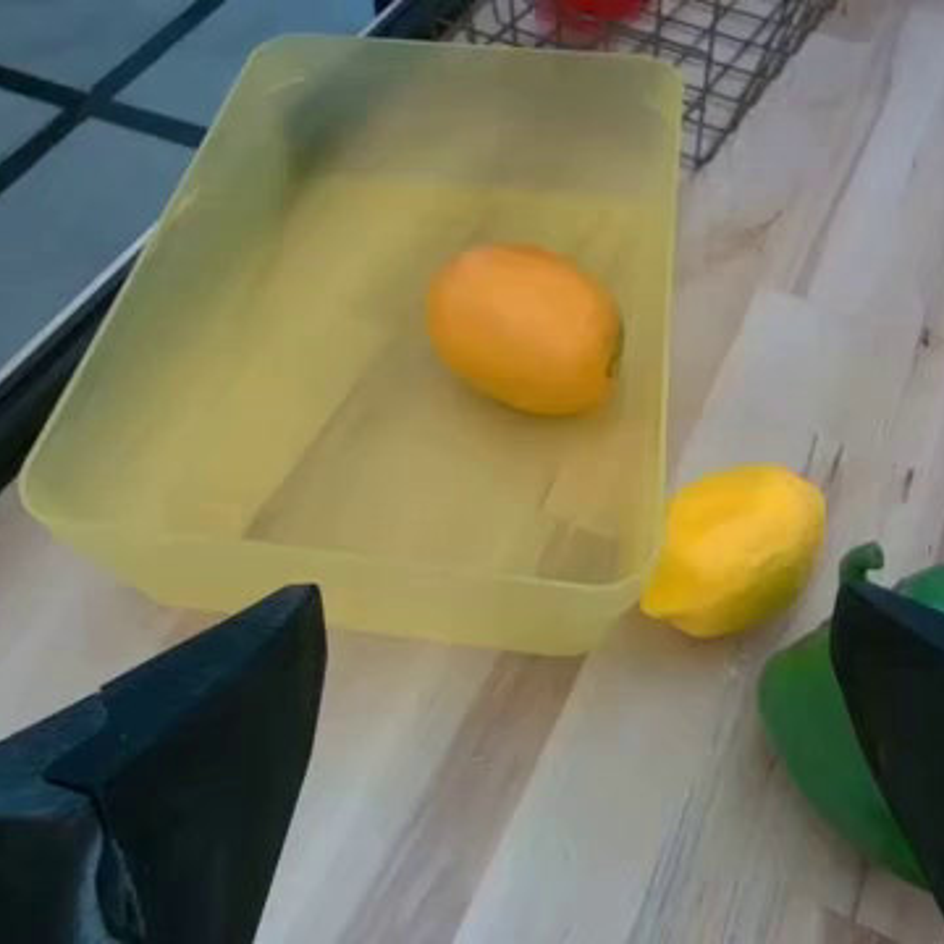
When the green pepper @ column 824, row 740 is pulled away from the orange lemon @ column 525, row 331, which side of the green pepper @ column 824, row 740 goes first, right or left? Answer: right
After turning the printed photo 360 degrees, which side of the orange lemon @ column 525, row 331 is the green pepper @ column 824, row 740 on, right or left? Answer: right
